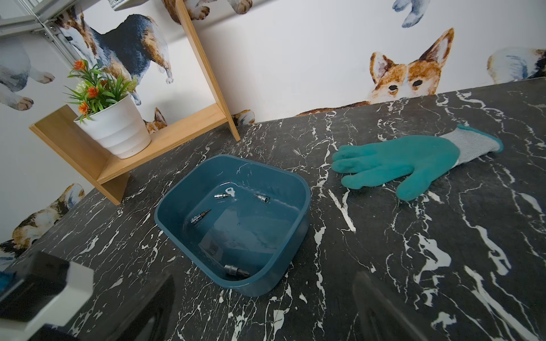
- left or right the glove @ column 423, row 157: right
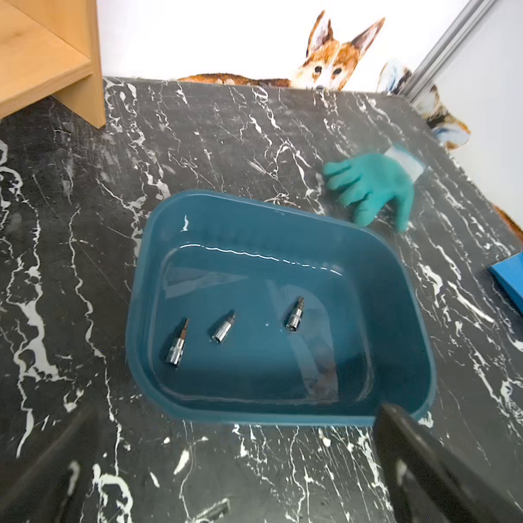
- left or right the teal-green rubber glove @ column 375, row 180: right
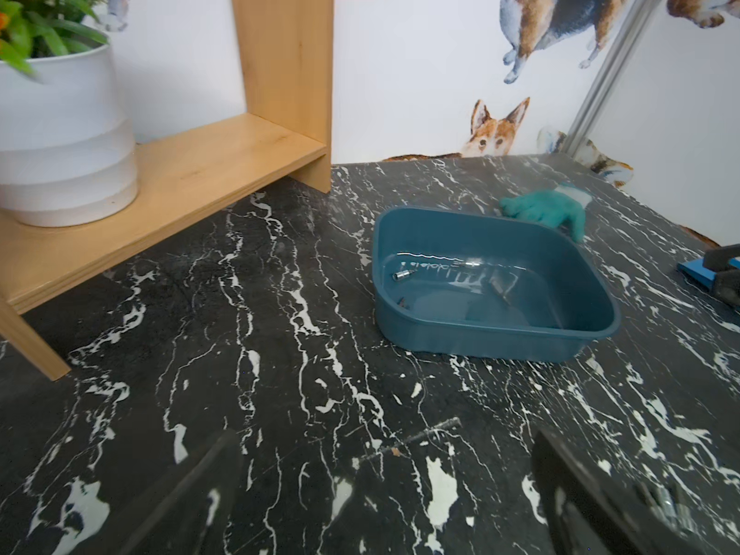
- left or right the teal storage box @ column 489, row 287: right
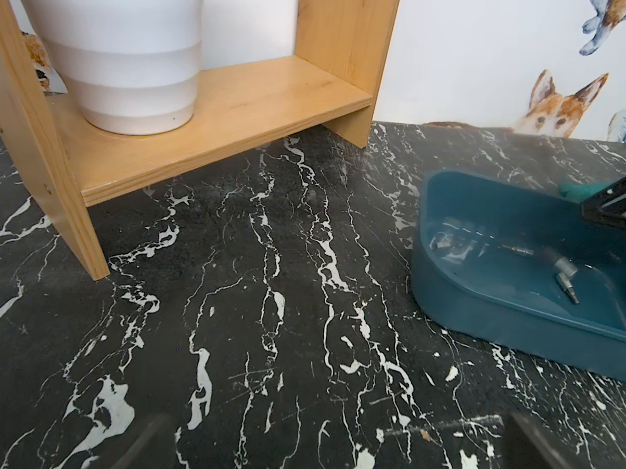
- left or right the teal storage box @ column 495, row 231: right
